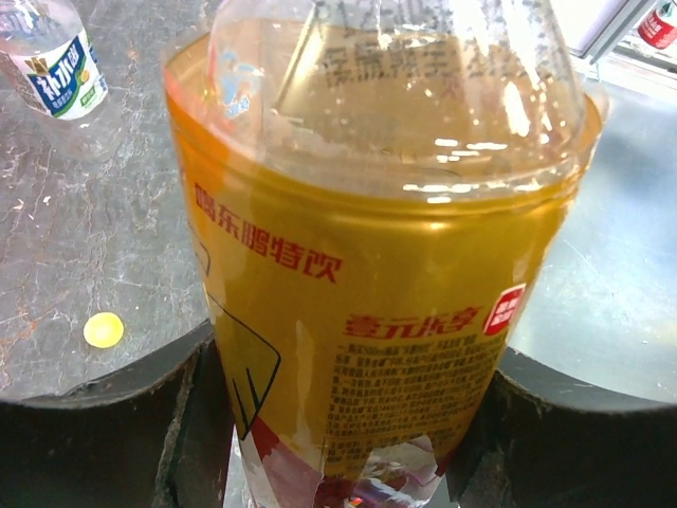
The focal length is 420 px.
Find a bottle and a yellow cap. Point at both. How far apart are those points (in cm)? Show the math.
Bottle: at (48, 58), depth: about 33.2 cm
Yellow cap: at (104, 328), depth: about 37.6 cm
Gap across the image: about 22.7 cm
Depth gap = 37.6 - 33.2 = 4.4 cm
Total distance = sqrt(gap across the image^2 + depth gap^2) = sqrt(22.7^2 + 4.4^2) = 23.1 cm
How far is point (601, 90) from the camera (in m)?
0.655
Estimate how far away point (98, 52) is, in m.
0.519
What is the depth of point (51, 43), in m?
0.330
